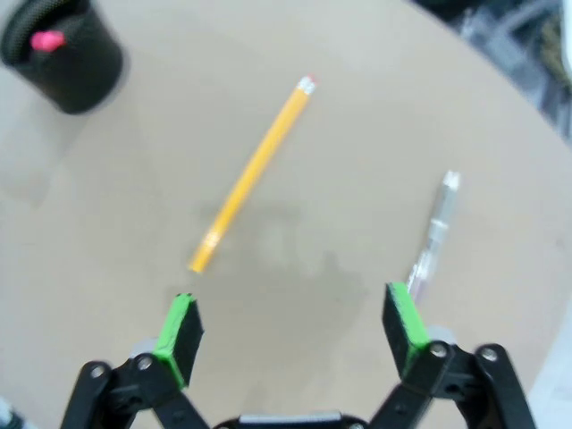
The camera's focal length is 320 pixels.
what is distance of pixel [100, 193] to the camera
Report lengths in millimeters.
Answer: That's 230 millimeters.
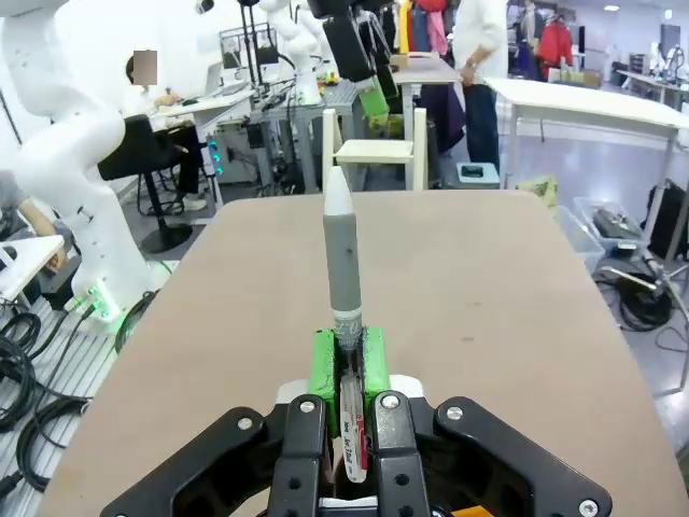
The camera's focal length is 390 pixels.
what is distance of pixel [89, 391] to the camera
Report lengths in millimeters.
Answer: That's 523 millimeters.
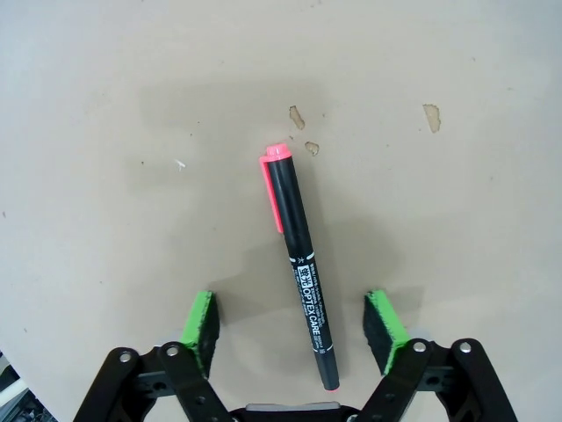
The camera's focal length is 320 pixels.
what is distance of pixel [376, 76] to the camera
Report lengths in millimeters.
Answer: That's 117 millimeters.
